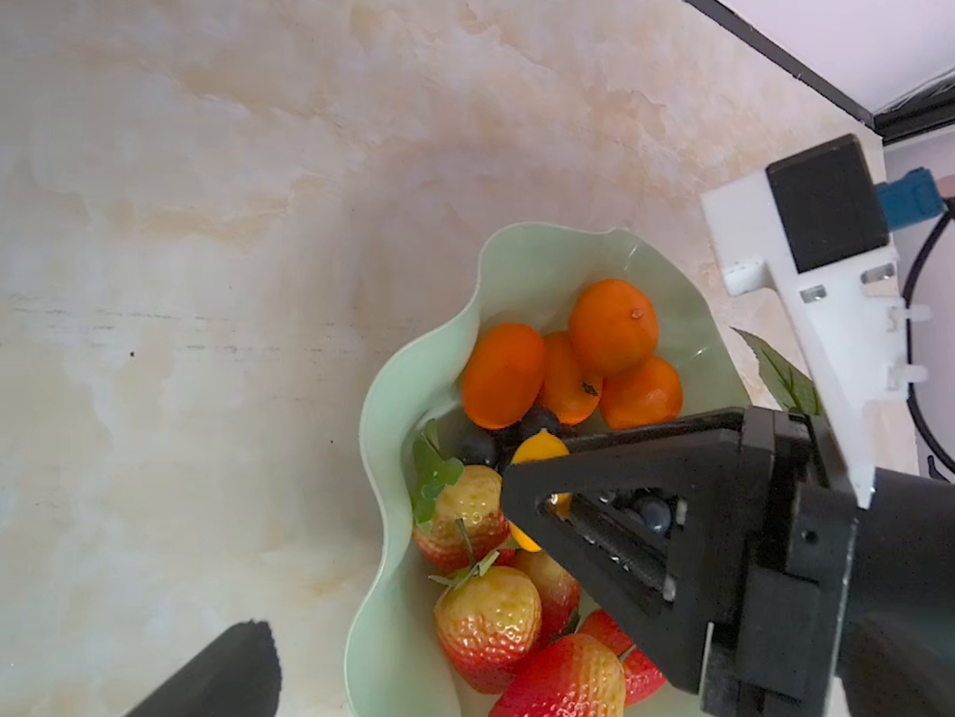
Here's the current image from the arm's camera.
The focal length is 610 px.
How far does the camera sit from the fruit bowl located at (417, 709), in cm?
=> About 19.5 cm
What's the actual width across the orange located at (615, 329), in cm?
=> About 4.1 cm
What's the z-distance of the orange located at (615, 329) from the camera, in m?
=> About 0.267 m
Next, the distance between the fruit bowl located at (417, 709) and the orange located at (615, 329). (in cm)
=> About 15.2 cm
